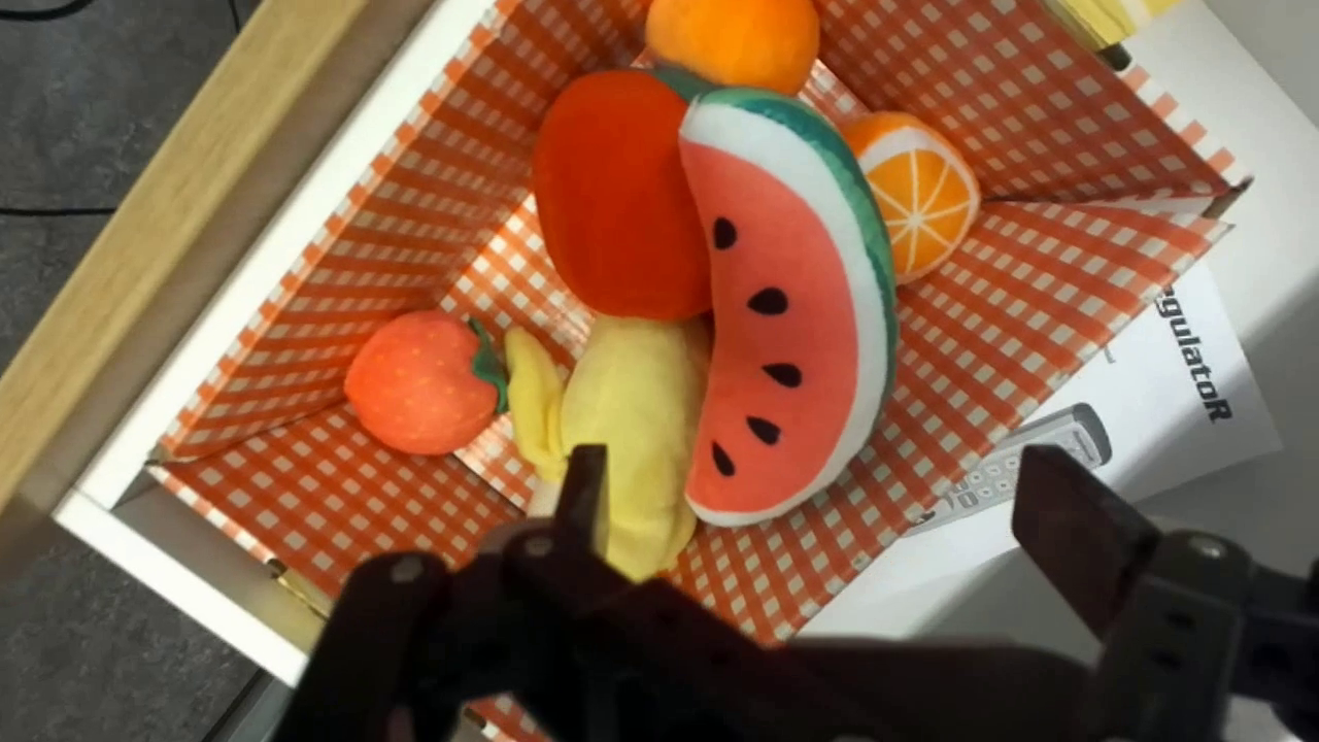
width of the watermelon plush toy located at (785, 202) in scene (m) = 0.050
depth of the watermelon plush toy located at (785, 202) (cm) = 18.6
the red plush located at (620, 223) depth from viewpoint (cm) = 22.5
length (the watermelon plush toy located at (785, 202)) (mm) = 121
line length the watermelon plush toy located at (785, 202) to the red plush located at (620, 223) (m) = 0.058
